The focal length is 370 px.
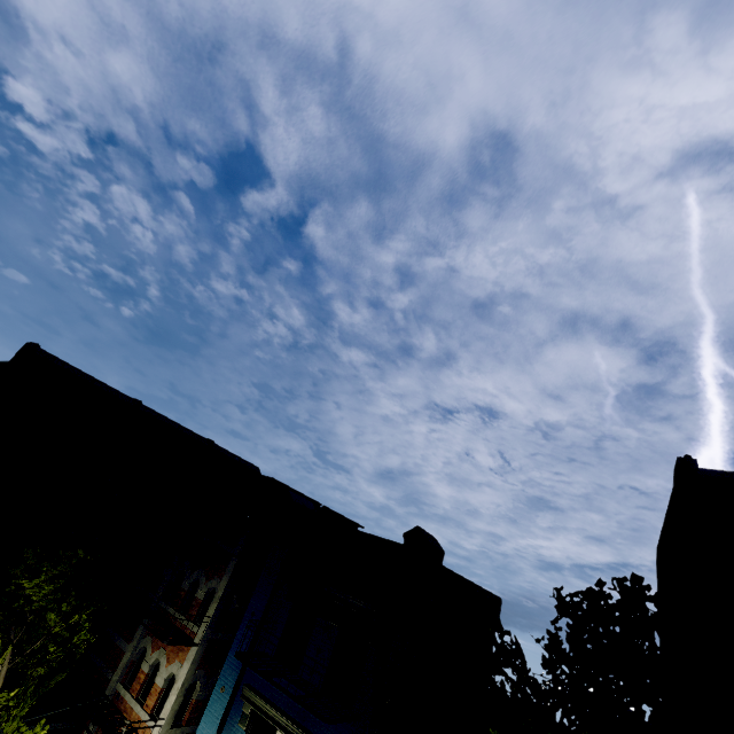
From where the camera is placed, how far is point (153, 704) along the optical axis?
11539 millimetres

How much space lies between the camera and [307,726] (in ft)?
29.8

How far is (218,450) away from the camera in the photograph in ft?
75.9

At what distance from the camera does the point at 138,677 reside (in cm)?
1237

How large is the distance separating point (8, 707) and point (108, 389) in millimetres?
12849

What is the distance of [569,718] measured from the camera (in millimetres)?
5359

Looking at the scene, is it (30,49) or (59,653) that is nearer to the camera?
(59,653)

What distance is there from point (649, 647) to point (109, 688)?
16.2 meters

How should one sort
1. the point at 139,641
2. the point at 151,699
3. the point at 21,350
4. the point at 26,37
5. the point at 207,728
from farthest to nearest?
the point at 26,37 > the point at 21,350 > the point at 139,641 > the point at 151,699 > the point at 207,728

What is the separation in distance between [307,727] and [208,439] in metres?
16.7

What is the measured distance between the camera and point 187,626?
40.8 ft

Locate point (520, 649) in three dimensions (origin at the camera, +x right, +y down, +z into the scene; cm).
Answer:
(217, 401, 520)

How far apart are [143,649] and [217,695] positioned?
470 centimetres

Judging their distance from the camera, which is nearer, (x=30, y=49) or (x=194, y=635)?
(x=194, y=635)

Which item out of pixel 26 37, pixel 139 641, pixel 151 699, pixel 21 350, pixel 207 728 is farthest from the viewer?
pixel 26 37

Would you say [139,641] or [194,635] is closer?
[194,635]

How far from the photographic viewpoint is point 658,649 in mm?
5551

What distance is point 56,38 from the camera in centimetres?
7556

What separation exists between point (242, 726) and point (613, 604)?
10.6 m

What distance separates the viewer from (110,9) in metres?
77.6

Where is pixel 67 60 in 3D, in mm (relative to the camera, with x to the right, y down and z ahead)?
(-63996, -65464, 78312)

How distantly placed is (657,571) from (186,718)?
16920 mm

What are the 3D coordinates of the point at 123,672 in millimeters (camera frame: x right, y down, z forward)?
(-8415, 10553, 12672)
